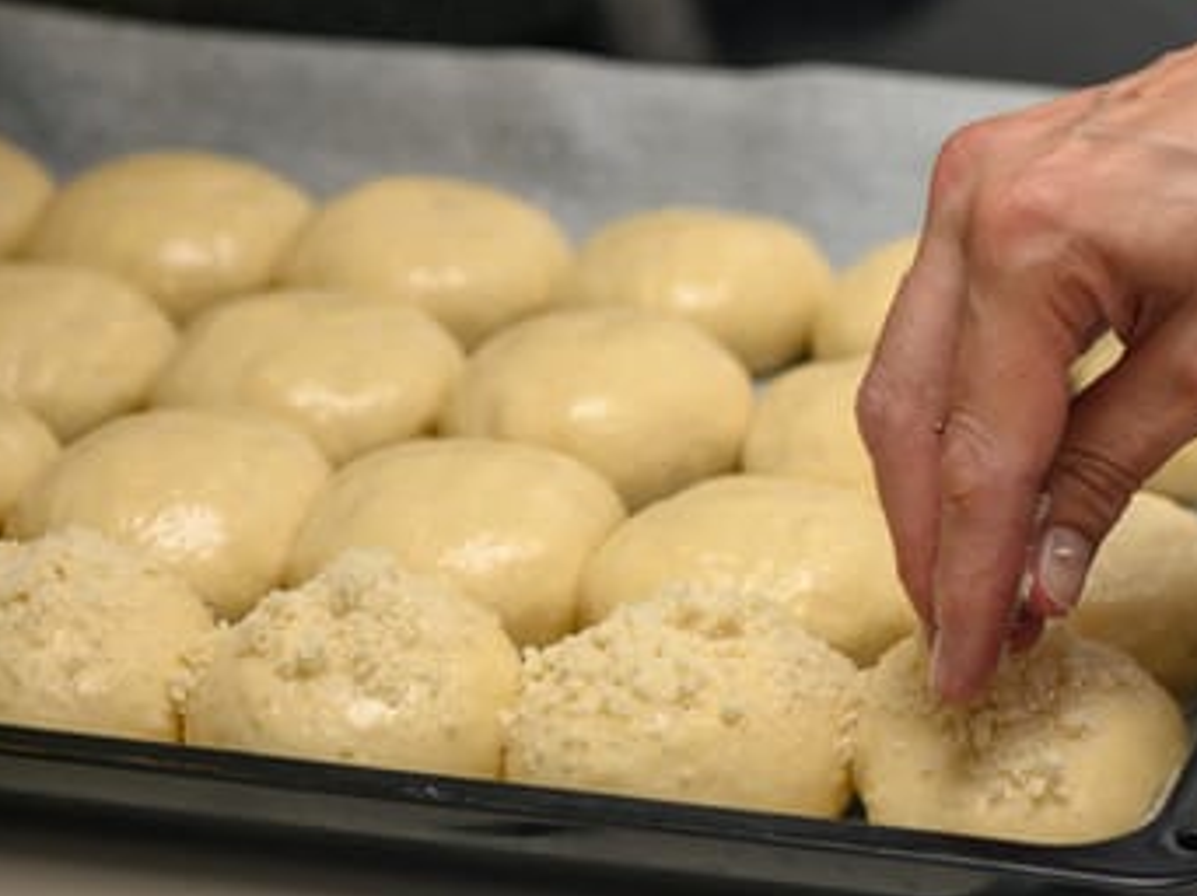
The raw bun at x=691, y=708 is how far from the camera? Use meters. Close to 0.860m.
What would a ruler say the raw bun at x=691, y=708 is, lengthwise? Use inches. 2.6in.
